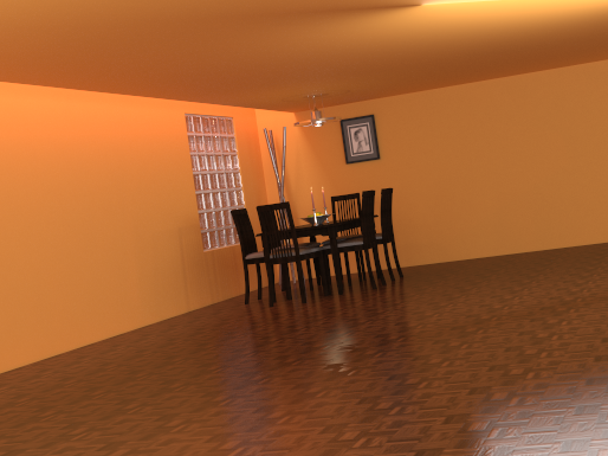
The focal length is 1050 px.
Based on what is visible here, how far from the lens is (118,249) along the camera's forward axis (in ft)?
26.4

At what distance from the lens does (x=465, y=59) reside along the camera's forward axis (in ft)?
26.9

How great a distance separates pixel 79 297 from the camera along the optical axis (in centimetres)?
748

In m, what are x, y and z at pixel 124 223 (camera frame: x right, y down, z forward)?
(-1.37, -0.04, 8.18)

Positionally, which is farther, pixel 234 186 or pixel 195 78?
pixel 234 186

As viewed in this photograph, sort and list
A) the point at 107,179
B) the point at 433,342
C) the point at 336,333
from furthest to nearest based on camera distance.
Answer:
1. the point at 107,179
2. the point at 336,333
3. the point at 433,342

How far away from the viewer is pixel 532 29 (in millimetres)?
6951

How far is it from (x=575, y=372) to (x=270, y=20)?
2487 mm

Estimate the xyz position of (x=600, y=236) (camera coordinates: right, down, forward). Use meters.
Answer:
(2.82, 0.08, 9.85)

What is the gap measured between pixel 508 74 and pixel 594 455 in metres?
7.45

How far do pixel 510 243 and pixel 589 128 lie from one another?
1345mm

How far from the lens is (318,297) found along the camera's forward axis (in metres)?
8.50

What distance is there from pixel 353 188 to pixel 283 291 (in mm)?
1562

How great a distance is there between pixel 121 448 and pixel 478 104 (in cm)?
708

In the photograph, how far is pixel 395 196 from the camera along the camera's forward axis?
10502 mm

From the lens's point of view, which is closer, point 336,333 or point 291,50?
point 336,333

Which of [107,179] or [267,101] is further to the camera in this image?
[267,101]

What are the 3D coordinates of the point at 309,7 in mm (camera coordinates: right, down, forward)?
(26, -1087, 5140)

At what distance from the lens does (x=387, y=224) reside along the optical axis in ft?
30.2

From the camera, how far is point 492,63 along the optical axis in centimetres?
871

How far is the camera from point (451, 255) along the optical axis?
1036 centimetres

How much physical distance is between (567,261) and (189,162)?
3388 millimetres

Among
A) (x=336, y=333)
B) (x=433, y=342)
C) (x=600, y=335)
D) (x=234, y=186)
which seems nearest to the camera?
(x=600, y=335)
